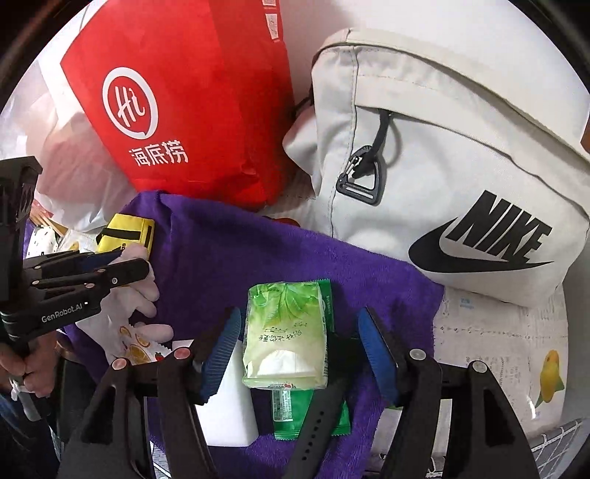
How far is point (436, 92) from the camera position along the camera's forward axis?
94 mm

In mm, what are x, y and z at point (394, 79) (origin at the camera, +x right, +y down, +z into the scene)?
(59, -106, 102)

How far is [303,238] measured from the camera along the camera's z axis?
0.18 m

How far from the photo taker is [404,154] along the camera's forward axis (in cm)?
12.2

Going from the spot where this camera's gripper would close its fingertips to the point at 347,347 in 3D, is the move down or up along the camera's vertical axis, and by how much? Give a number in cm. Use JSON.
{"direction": "down", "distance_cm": 3.2}

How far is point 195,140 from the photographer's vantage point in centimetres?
16.1

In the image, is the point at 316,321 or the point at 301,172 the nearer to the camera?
the point at 316,321

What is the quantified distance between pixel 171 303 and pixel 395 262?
7.98 inches

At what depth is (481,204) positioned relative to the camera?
0.356 feet

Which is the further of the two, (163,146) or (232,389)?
(163,146)

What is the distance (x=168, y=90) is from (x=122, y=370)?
180 mm

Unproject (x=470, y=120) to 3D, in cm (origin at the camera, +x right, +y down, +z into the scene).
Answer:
(10.4, -8.0, 9.1)

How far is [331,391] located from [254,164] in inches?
7.41

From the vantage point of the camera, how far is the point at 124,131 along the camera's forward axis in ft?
0.52

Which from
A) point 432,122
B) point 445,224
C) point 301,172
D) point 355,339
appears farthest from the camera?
point 301,172

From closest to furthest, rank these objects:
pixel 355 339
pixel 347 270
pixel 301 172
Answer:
pixel 355 339
pixel 347 270
pixel 301 172

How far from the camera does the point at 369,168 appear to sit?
0.456 feet

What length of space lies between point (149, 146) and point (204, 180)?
0.07 metres

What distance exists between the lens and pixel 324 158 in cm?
16.5

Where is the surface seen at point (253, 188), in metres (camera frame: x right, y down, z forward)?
(-0.043, -0.059, 0.205)

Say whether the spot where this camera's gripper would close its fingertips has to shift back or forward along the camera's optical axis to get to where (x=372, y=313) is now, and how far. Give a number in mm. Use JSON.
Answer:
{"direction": "back", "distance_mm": 26}

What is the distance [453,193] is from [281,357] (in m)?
0.15

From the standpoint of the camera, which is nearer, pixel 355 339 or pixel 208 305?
pixel 355 339

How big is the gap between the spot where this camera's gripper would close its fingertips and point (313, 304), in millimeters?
24

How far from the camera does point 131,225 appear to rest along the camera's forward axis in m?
0.21

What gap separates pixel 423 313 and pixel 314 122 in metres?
0.17

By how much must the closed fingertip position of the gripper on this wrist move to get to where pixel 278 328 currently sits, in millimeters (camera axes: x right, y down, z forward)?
(-15, 14, 12)
